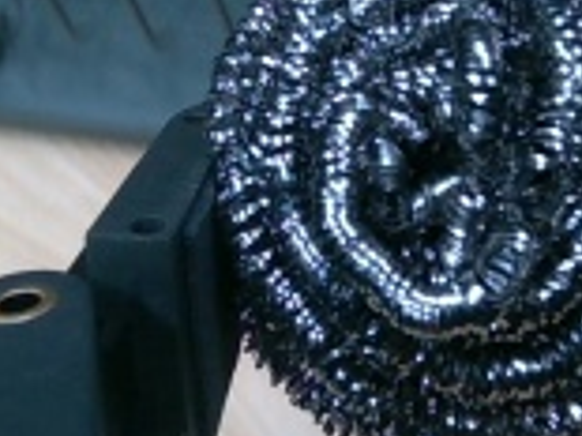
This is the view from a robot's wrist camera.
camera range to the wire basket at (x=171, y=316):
No wire basket in view.
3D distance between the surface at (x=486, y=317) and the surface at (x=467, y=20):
0.028 m.
